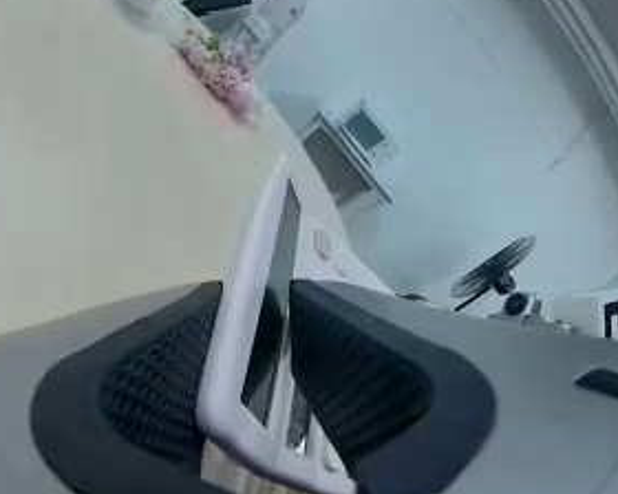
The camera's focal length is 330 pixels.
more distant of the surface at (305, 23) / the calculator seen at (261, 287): the surface at (305, 23)
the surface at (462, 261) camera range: 3.36 m
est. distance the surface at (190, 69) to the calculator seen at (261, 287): 0.54 m
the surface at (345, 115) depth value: 2.29 m
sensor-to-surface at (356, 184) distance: 3.02 m
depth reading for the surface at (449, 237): 3.25 m
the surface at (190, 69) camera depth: 0.51 m
